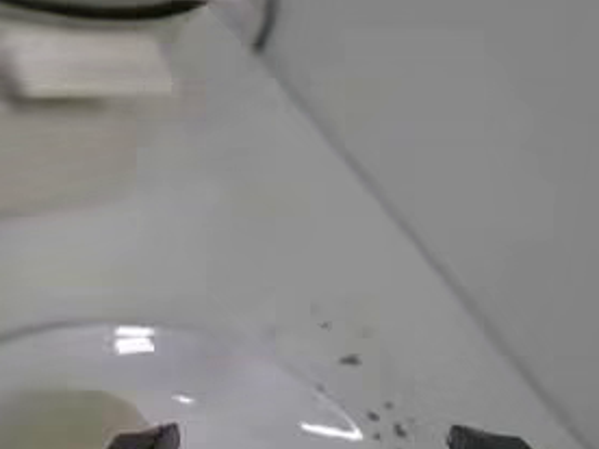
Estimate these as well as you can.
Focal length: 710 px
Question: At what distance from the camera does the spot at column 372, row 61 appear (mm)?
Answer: 536mm

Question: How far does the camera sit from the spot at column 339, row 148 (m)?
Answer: 0.559m

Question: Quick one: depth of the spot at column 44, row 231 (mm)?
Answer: 394mm

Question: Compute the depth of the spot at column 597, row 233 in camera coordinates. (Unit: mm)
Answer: 471mm

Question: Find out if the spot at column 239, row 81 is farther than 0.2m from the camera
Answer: Yes

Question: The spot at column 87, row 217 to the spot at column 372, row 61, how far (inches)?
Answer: 9.6in

